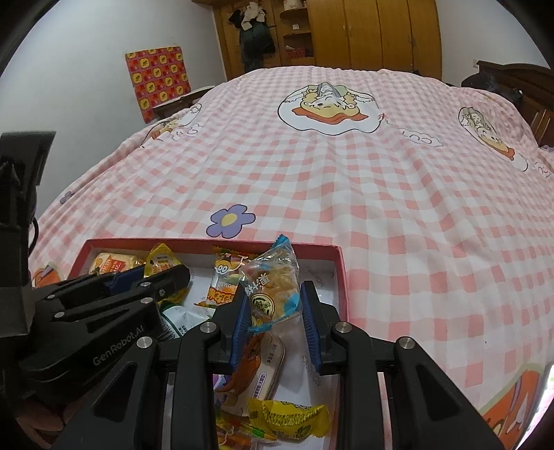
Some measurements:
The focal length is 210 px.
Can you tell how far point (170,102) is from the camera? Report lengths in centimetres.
154

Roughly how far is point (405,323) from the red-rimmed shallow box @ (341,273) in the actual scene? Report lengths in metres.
0.06

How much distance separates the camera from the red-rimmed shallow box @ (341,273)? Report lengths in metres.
0.12

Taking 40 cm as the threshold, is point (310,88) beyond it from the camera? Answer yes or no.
Yes

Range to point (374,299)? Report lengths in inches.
5

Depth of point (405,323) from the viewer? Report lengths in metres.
0.12

